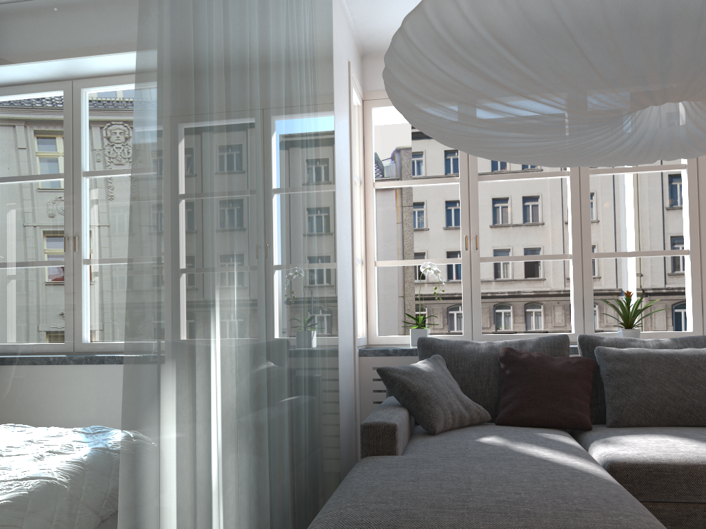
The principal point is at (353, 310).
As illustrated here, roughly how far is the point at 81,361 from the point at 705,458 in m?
2.29

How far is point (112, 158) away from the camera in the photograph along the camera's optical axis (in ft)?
3.65

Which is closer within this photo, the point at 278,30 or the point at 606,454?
the point at 278,30

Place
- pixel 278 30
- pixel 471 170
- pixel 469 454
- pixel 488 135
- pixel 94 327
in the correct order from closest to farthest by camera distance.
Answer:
pixel 94 327
pixel 488 135
pixel 278 30
pixel 469 454
pixel 471 170

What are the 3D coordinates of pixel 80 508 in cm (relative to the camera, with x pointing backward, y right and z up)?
(-100, -45, -32)

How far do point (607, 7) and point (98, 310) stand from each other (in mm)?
1054

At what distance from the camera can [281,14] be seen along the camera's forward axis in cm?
224

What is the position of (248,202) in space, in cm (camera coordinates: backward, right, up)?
(-183, -31, 33)

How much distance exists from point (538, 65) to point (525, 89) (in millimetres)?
102

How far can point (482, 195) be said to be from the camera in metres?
58.9

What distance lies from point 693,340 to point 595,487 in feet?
5.65

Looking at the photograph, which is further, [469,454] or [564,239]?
[564,239]

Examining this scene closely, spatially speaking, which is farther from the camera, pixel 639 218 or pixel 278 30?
pixel 639 218

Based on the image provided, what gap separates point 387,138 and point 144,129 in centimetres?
6259

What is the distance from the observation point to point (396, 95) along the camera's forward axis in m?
1.64

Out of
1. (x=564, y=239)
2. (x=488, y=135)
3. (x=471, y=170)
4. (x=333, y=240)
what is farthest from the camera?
(x=564, y=239)

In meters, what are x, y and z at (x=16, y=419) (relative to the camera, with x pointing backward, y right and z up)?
(-0.86, -0.47, -0.15)

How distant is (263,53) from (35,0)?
1174 mm

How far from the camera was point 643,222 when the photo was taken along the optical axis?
164 feet

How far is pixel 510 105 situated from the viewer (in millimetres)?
1447

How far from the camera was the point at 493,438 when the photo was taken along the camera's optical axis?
2.68 metres

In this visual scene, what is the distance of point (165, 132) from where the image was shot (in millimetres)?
1318

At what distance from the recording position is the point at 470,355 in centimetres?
331
